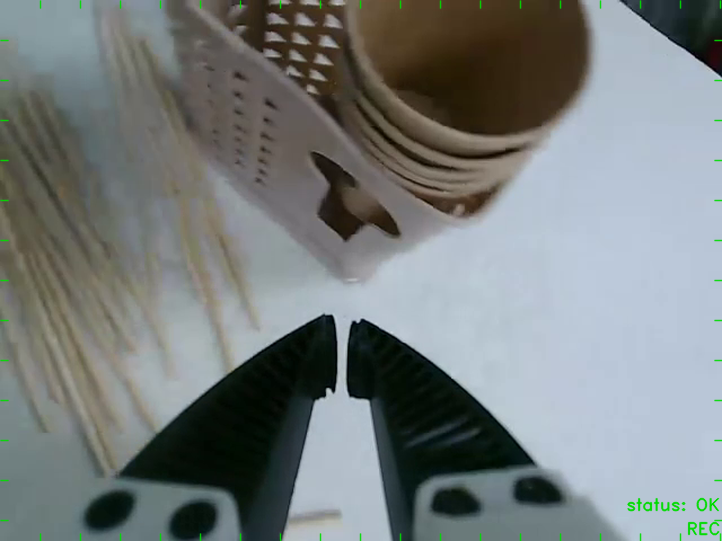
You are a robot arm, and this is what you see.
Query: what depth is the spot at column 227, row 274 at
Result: The camera is 12.1 inches from the spot at column 227, row 274.
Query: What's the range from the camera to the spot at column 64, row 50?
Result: Depth: 12.3 inches.
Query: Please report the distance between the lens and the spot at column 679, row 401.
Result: That's 14.2 inches.
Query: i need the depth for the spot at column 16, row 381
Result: Estimated at 10.6 inches.
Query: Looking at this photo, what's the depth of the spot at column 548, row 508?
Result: The camera is 3.0 inches from the spot at column 548, row 508.
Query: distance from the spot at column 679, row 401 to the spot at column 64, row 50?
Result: The distance is about 18.4 inches.
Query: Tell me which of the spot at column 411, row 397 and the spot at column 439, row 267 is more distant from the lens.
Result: It would be the spot at column 439, row 267.
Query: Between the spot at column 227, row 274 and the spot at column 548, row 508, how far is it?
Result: Close to 10.2 inches.
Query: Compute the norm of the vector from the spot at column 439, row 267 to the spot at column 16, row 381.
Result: roughly 9.9 inches
